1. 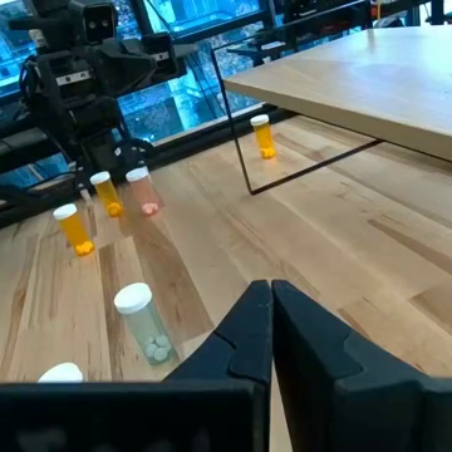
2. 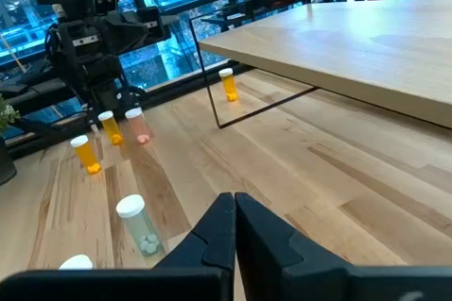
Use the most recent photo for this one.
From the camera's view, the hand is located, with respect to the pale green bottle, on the right.
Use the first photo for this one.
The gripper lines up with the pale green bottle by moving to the left.
